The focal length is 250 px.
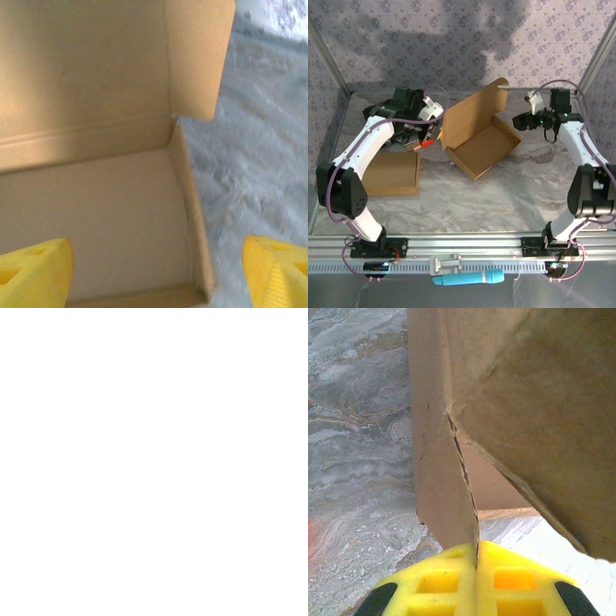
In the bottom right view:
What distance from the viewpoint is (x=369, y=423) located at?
0.976 feet

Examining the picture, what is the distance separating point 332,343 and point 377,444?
0.457ft

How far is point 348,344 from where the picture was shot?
0.32 meters

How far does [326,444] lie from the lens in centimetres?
27.9

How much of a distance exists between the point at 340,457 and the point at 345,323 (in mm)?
176

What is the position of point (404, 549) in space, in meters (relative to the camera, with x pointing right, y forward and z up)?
(-0.062, 0.272, -0.094)

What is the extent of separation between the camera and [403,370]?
326 mm

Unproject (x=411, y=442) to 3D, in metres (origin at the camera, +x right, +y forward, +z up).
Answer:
(-0.061, 0.305, 0.023)

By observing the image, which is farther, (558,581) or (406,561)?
(406,561)

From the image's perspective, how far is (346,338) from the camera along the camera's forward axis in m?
0.32

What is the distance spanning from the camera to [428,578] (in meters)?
0.07

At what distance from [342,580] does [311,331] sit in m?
0.29

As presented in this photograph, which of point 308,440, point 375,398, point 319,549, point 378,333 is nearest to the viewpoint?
point 319,549

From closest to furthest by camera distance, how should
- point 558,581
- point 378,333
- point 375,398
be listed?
point 558,581 < point 375,398 < point 378,333

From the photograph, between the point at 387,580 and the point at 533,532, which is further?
the point at 533,532

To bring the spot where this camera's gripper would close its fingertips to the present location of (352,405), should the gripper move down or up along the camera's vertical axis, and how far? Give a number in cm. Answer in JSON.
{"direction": "up", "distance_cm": 10.1}

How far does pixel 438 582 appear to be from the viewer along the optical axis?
0.07 m

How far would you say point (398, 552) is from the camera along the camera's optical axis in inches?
10.64

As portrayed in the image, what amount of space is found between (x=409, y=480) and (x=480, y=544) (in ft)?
0.72

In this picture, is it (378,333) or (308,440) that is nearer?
(308,440)

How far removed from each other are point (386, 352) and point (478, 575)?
0.33m

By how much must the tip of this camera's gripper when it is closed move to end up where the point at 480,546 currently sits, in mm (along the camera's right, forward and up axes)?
(2, -7, 6)

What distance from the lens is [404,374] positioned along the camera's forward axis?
0.33 m

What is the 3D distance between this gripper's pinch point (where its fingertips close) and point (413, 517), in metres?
0.20

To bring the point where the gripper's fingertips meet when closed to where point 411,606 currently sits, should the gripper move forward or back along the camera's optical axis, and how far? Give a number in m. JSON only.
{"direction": "back", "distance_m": 0.035}

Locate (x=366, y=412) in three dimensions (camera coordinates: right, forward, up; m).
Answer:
(-0.113, 0.300, 0.058)

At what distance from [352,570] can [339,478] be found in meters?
0.10
